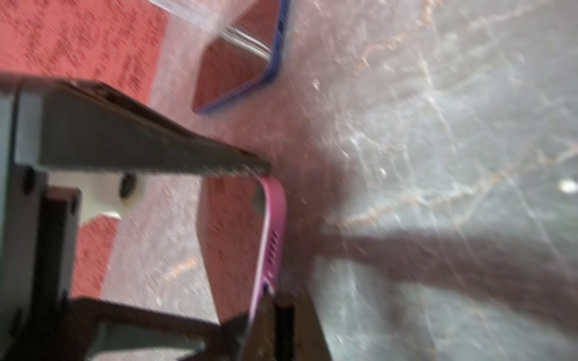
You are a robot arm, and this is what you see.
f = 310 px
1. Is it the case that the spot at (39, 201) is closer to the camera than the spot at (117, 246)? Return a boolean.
true
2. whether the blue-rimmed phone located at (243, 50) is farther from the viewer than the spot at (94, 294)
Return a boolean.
false
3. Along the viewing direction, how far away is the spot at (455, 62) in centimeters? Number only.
10.4
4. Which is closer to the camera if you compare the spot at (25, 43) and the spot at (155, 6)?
spot at (25, 43)
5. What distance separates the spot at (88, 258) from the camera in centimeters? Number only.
58.2
